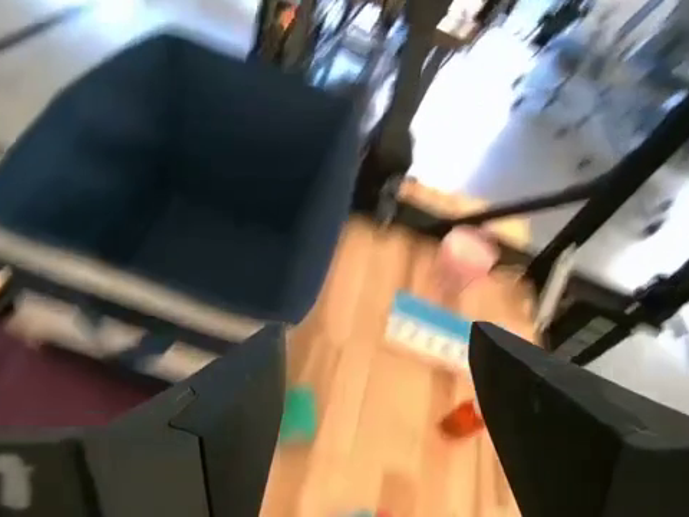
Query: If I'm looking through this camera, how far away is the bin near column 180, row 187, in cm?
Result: 73.8
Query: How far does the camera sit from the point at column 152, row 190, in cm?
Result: 68.4
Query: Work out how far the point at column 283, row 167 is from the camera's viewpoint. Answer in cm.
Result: 67.6
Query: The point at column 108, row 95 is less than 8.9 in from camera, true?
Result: No.
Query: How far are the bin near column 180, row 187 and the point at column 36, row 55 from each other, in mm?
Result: 2261
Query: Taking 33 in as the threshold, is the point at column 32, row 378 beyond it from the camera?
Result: No.
